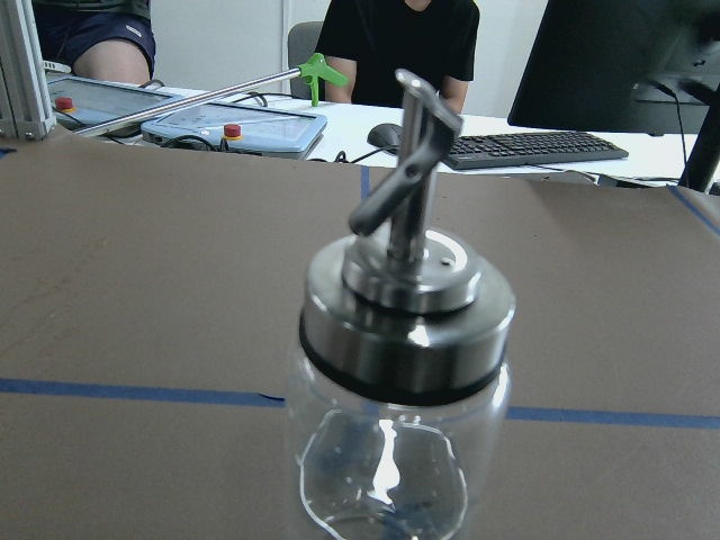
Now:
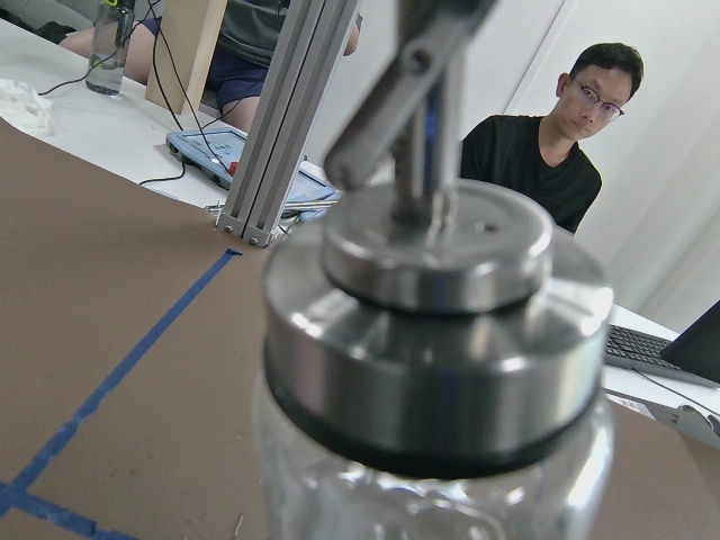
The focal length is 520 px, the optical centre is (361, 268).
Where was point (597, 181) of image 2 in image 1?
[474, 9]
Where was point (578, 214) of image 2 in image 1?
[470, 49]
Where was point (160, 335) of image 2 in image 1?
out of view
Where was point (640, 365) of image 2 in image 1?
[533, 158]
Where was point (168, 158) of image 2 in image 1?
out of view
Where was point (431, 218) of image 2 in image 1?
moved
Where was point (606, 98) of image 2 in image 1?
out of view
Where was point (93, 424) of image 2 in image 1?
out of view
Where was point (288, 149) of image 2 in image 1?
[6, 23]
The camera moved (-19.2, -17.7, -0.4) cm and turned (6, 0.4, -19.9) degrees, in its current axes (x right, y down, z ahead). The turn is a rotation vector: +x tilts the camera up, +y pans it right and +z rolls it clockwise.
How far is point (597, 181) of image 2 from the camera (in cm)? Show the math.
Match in image 1: (474, 9)
Lens distortion: small
Corrected for the turn = (474, 9) rotated by (-6, -0.4, 19.9) degrees = (535, 123)
Parallax in x = 535 - 597 = -62 px
Pixels from centre = 535 - 361 = 174 px
Depth = (focal length * move right - pixels from centre * move ahead) / parallax = (520 * (-19.2) - 174 * (-0.4)) / (-62) = (-9984 - (-69.6)) / (-62) = -9914.4 / (-62) = 159.9 cm
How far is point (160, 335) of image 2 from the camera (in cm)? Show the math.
Match in image 1: out of view, so can't triangulate
Depth by eye ~ 43.5 cm
